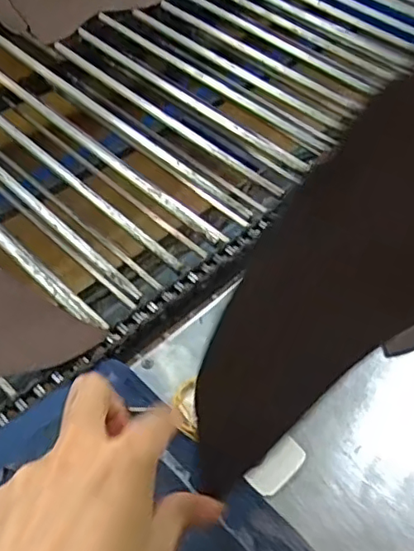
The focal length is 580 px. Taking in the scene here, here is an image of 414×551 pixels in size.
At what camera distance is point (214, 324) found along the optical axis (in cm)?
53.6

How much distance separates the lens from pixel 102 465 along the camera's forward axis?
23.1cm

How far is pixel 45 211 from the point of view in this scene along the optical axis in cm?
64.3

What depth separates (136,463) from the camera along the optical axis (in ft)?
0.774

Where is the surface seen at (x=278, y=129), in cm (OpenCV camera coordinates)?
(9.7, -19.8, 78.5)

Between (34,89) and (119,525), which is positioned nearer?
(119,525)

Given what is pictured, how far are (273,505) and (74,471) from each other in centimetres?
25.4

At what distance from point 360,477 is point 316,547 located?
0.067 m

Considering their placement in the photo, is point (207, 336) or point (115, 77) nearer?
point (207, 336)

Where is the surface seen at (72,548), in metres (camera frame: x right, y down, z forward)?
(-0.048, 0.097, 0.208)

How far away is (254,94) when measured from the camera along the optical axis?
822 mm

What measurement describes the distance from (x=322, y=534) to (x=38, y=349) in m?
0.282

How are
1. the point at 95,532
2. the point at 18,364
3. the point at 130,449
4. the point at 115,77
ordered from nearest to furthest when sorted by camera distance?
the point at 95,532, the point at 130,449, the point at 18,364, the point at 115,77

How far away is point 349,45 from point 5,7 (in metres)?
0.548

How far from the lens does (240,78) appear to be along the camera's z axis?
862 millimetres

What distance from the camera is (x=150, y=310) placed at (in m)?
0.571

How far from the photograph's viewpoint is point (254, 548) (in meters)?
0.416

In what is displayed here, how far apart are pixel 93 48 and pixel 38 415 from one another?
23.84 inches

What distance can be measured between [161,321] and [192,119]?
34.9cm

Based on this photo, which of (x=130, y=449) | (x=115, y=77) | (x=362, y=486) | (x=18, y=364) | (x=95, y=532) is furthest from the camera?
(x=115, y=77)

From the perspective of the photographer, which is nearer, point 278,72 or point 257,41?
point 278,72

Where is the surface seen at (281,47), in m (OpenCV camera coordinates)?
(0.123, -0.379, 0.959)

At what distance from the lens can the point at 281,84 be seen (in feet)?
2.795
